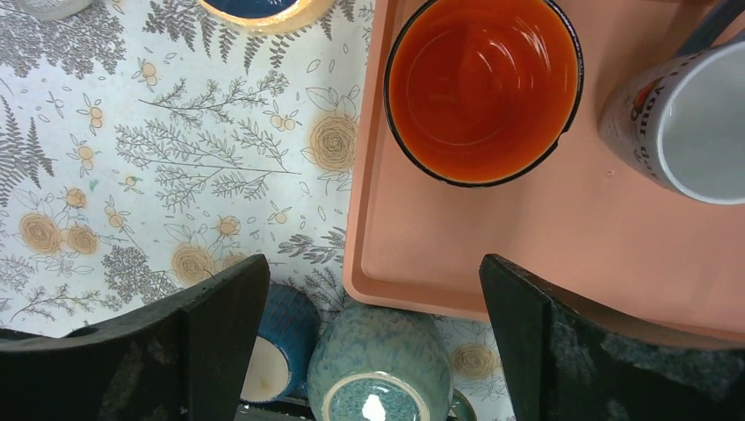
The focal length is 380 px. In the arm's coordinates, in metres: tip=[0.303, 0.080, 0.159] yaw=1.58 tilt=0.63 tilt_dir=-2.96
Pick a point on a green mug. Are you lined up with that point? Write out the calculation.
Green mug: pixel (379, 368)
Where the gripper would land, going straight down: (399, 194)
Offset right in the image ≈ -0.008 m
Offset up in the image ≈ -0.102 m
Image right, in the arm's axes = (cos(yaw), sin(yaw)) = (cos(1.58), sin(1.58)) = (-0.009, 1.000)
Image up, in the arm's axes = (-sin(yaw), cos(yaw)) = (-1.000, -0.009)
Move = offset right · image right + offset up · image up = -0.008 · (-0.009, 1.000) + (-0.102) · (-1.000, -0.009) = (0.102, -0.007) m
New position = tip + move = (0.303, 0.080) + (0.102, -0.007) = (0.405, 0.073) m
Length of the move = √(0.102² + (-0.007)²) = 0.102 m
Lined up (within 0.02 m)? 0.102 ≥ 0.02, so no
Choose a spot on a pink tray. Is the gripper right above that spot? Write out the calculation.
Pink tray: pixel (637, 246)
Where the gripper would land, going straight down: (399, 194)
Offset right in the image ≈ 0.170 m
Offset up in the image ≈ -0.035 m
Image right, in the arm's axes = (cos(yaw), sin(yaw)) = (cos(1.58), sin(1.58)) = (-0.009, 1.000)
Image up, in the arm's axes = (-sin(yaw), cos(yaw)) = (-1.000, -0.009)
Move = offset right · image right + offset up · image up = 0.170 · (-0.009, 1.000) + (-0.035) · (-1.000, -0.009) = (0.033, 0.170) m
New position = tip + move = (0.303, 0.080) + (0.033, 0.170) = (0.336, 0.250) m
Length of the move = √(0.033² + 0.170²) = 0.173 m
Lined up (within 0.02 m)? 0.173 ≥ 0.02, so no
